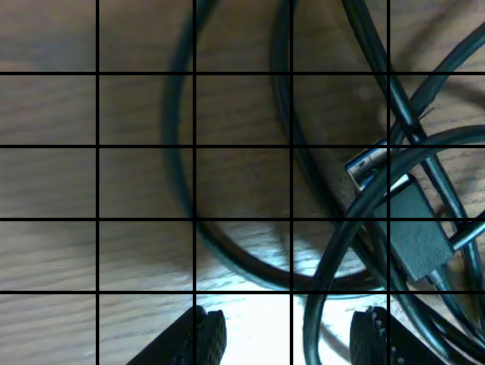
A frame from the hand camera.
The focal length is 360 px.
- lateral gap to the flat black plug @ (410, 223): right 3 centimetres
